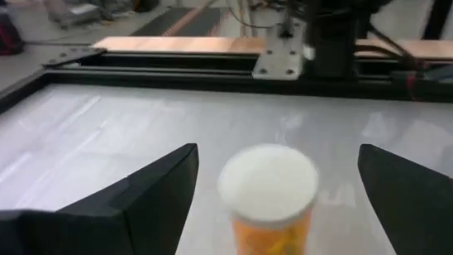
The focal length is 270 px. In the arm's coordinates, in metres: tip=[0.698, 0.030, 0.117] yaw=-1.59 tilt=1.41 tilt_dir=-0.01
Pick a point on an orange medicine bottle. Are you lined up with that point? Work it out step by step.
Orange medicine bottle: pixel (268, 199)
Where the gripper would land, going straight down: (280, 182)
Offset right in the picture ≈ -0.006 m
Offset up in the picture ≈ -0.007 m
Picture right, in the arm's axes = (cos(yaw), sin(yaw)) = (cos(-1.59), sin(-1.59)) = (-0.019, -1.000)
Picture up, in the arm's axes = (-sin(yaw), cos(yaw)) = (1.000, -0.019)
Move = offset right · picture right + offset up · picture up = -0.006 · (-0.019, -1.000) + (-0.007) · (1.000, -0.019) = (-0.007, 0.006) m
New position = tip + move = (0.698, 0.030) + (-0.007, 0.006) = (0.691, 0.036) m
Length of the move = √((-0.007)² + 0.006²) = 0.009 m
Lined up (within 0.02 m)? 0.009 < 0.02, so yes
